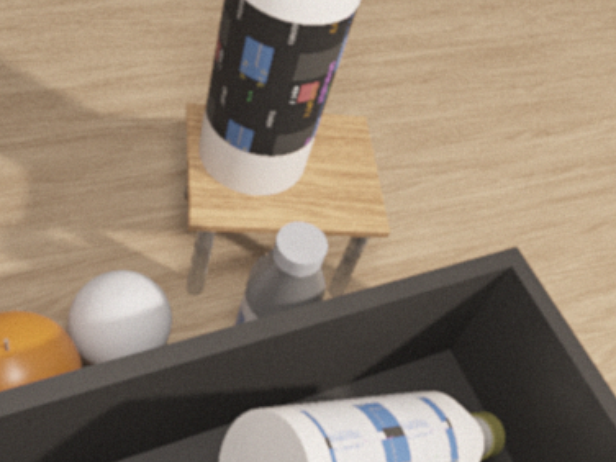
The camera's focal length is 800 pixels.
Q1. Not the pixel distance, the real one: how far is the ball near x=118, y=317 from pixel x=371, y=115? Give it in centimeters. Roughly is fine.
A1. 35 cm

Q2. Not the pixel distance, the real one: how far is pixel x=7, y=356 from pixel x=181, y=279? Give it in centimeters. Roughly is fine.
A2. 16 cm

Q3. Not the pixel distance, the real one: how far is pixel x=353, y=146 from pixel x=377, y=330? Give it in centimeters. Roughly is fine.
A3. 15 cm

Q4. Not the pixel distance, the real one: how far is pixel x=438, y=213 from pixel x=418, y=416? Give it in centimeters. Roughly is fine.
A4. 28 cm

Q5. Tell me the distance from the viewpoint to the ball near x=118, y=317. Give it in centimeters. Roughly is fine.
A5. 50 cm

